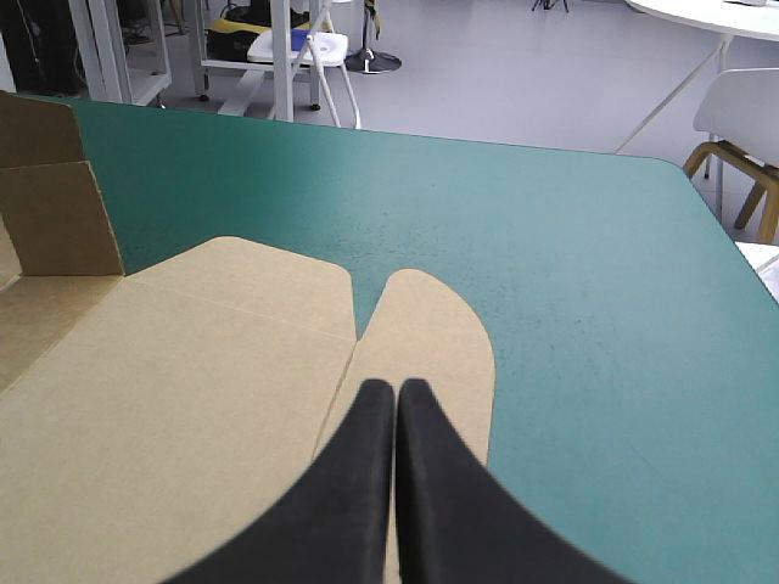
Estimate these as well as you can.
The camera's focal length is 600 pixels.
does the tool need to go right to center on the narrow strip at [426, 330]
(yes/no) yes
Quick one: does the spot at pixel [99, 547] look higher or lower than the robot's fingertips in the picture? lower
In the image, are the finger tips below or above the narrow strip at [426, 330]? below
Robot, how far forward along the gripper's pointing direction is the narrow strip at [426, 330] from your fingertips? roughly 30.4 cm
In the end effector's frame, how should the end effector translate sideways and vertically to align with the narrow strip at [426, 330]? 2.7 cm right, 13.5 cm down
